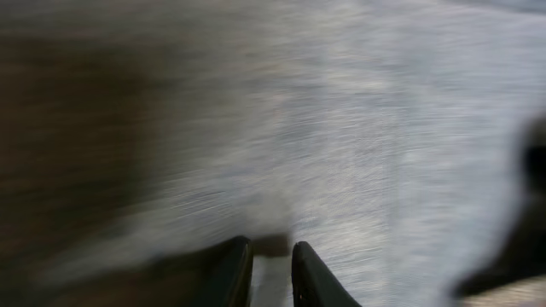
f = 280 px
which farther point (233, 257) or point (255, 251) ... point (255, 251)
which farther point (324, 282) or point (383, 77) ... point (383, 77)
distance point (383, 77) to point (234, 263) (meters) ... 0.090
nearer of point (234, 263) and point (377, 112) ... point (234, 263)
point (395, 154) distance to camera (meters) ... 0.119
3D dist point (377, 112) to point (324, 282) (meters) ... 0.075
